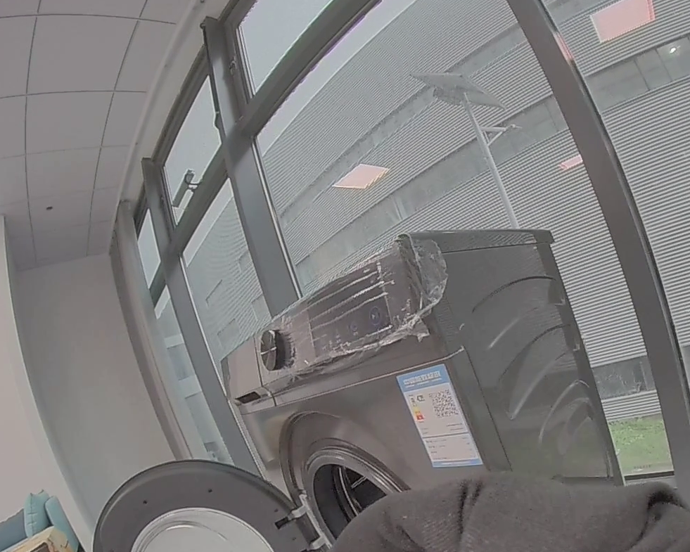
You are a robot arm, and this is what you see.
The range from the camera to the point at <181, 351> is 3.49 m.
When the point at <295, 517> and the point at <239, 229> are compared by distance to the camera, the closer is the point at <295, 517>.
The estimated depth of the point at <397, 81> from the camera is 1.31 m.
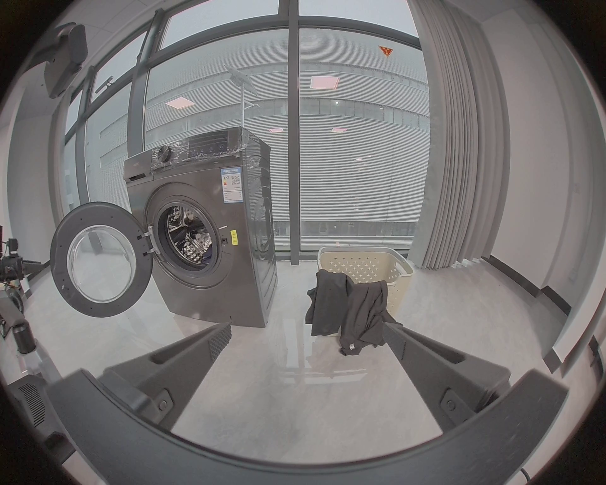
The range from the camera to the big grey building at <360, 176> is 1.17 m.
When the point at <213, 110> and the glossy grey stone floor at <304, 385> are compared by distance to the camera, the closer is the glossy grey stone floor at <304, 385>.
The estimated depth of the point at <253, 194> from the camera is 0.57 m.
